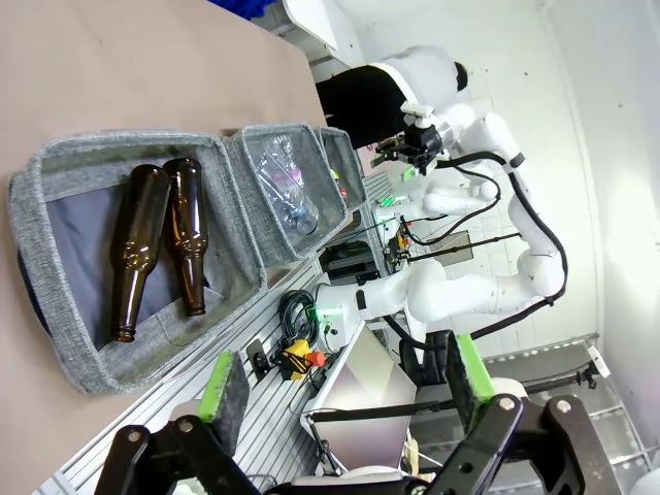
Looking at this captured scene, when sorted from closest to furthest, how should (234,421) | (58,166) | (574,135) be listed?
1. (234,421)
2. (58,166)
3. (574,135)

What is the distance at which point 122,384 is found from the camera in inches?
11.20

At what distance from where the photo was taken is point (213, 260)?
0.507 metres

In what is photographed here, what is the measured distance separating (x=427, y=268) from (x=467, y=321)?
125.72 inches

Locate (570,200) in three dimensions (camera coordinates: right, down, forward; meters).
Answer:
(2.299, -0.502, 3.028)

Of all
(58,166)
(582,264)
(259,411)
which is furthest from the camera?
(582,264)

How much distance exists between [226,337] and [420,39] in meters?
3.255

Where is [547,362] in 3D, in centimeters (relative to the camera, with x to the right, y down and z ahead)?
(237.2, 119.6, 348.3)

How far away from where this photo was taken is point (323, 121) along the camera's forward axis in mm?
1159

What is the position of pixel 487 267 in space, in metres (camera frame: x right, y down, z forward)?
(1.588, 0.147, 3.548)

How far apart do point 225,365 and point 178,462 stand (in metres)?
0.040

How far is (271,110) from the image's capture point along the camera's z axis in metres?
0.808

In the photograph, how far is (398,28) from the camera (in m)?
2.982

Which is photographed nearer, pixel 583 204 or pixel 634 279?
pixel 634 279

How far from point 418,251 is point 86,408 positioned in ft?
8.781

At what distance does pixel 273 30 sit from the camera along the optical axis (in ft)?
3.972

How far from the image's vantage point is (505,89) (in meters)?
2.883

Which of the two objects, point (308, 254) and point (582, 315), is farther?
point (582, 315)

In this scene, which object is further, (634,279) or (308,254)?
(634,279)

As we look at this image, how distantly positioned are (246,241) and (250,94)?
0.403 m

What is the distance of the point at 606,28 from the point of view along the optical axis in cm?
164.2

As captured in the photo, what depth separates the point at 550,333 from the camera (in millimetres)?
3569

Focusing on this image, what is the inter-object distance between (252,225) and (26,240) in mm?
339
